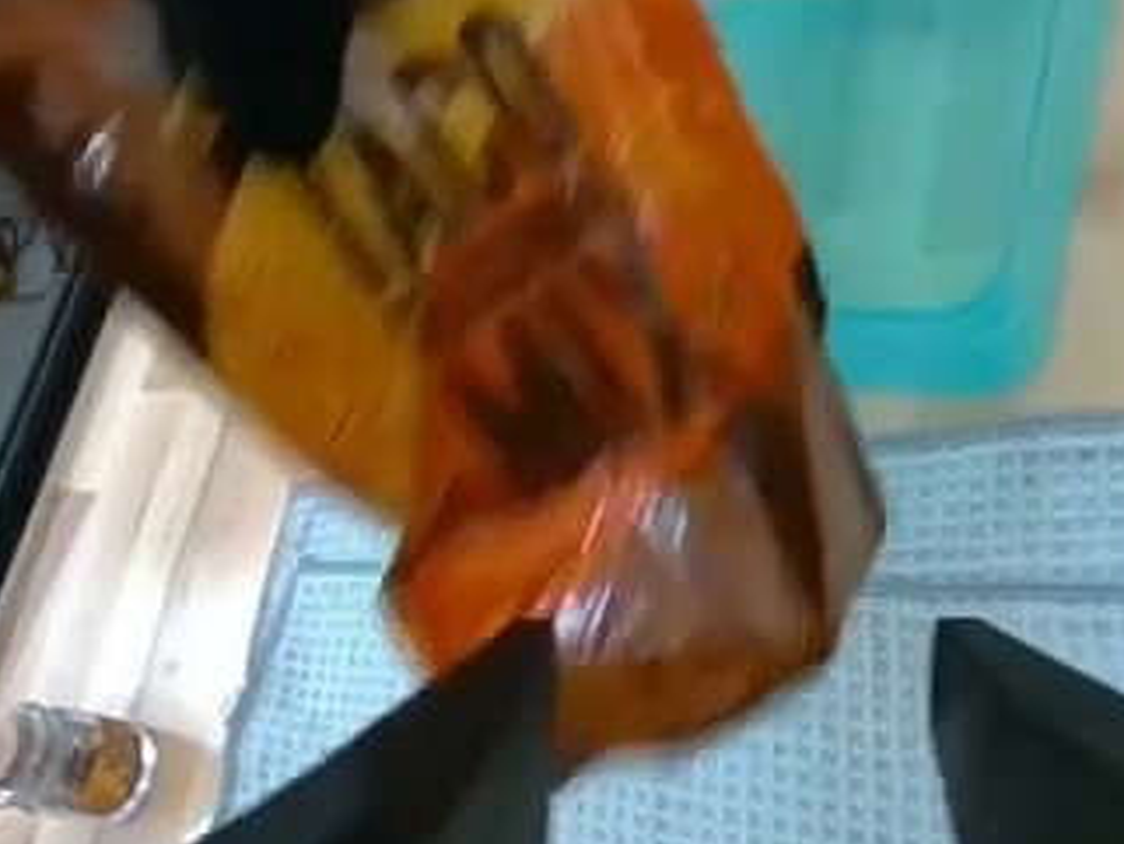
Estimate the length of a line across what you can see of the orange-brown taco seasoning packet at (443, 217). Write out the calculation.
True size ≈ 6.9 cm
Opposite edges: (204, 353), (719, 62)
Size in pixels = √((719 − 204)² + (353 − 62)²) = 592 px
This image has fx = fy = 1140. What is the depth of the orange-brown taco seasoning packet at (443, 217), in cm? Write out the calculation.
Depth = focal length × true size ÷ size in pixels = 1140 × 6.9 ÷ 592 = 13.3 cm
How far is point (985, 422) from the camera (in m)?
0.334
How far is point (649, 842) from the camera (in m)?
0.335
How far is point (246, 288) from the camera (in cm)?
11.8
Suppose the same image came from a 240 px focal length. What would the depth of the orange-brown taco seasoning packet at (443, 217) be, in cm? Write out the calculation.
Depth = focal length × true size ÷ size in pixels = 240 × 6.9 ÷ 592 = 2.8 cm
